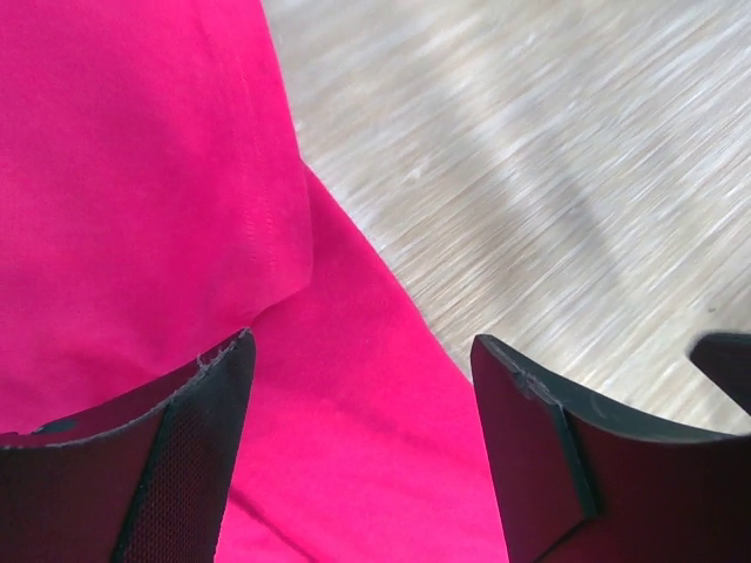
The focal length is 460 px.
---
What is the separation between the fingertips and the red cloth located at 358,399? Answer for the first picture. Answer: 0.074 m
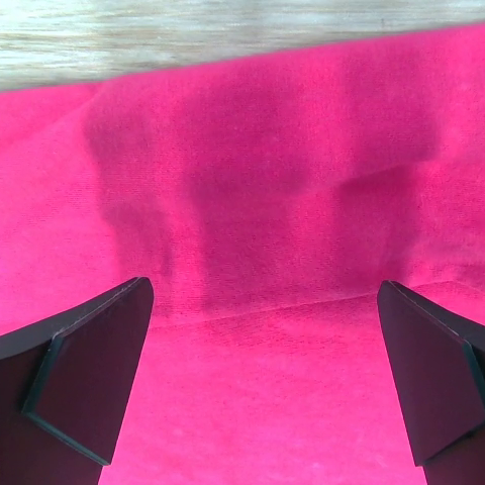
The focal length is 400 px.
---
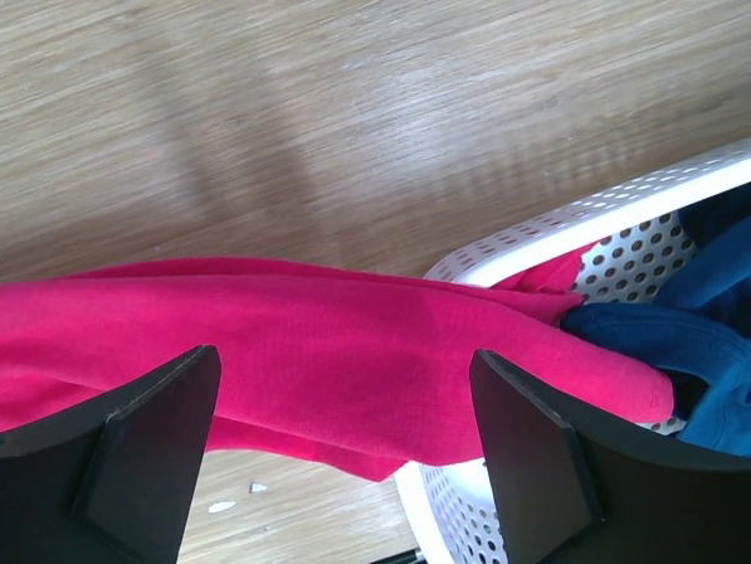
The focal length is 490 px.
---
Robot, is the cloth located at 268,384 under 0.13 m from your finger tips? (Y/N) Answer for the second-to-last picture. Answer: Y
